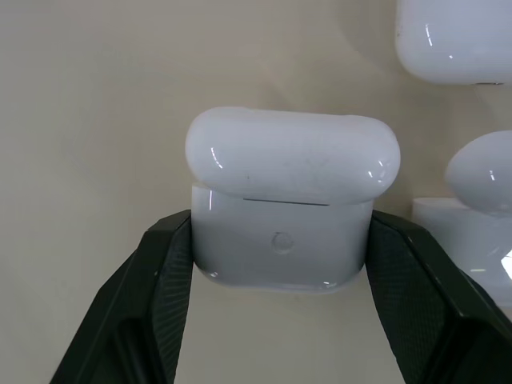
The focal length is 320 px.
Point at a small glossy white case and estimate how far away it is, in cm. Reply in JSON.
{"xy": [292, 180], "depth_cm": 7.4}
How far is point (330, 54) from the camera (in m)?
0.092
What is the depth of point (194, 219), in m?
0.086
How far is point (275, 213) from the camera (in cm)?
8.2
